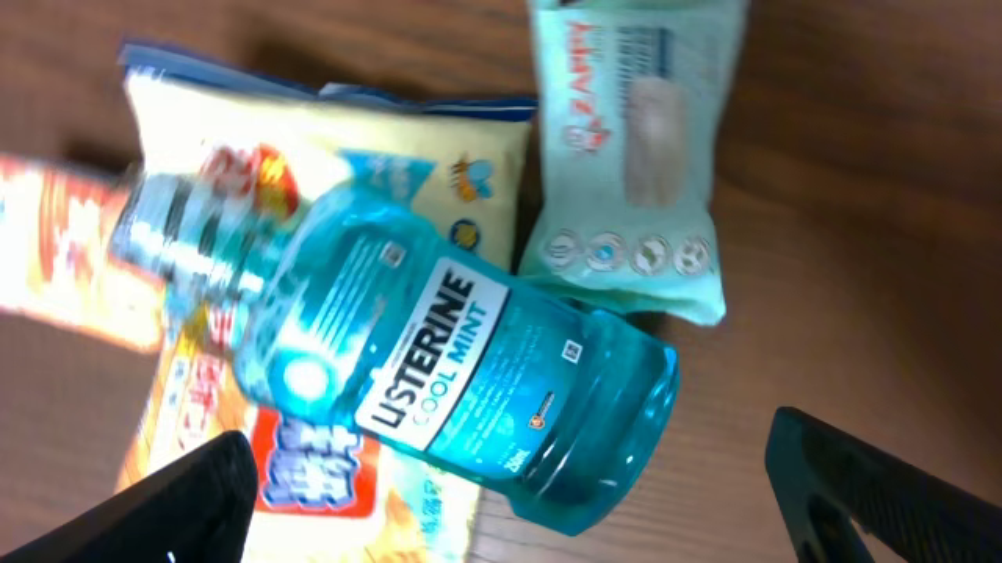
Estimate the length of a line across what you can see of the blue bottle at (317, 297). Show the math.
Actual size ~ 17.2 cm
Endpoints: (129, 204), (646, 462)
Size in pixels = sqrt((646 - 129)**2 + (462 - 204)**2) = 578 px
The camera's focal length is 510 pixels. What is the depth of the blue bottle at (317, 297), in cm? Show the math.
Depth = focal length * actual size / size in pixels = 510 * 17.2 / 578 = 15.2 cm
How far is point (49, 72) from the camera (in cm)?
20.5
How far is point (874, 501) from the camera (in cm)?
6.8
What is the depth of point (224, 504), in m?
0.086
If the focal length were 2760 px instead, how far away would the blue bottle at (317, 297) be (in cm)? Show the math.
Depth = focal length * actual size / size in pixels = 2760 * 17.2 / 578 = 82.1 cm
